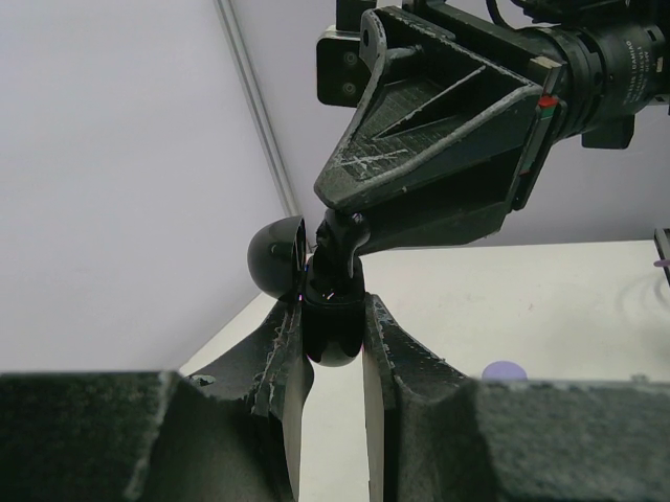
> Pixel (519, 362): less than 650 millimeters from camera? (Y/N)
Y.
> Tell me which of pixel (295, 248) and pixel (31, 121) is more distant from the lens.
Pixel (31, 121).
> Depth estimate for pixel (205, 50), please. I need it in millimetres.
~806 millimeters.
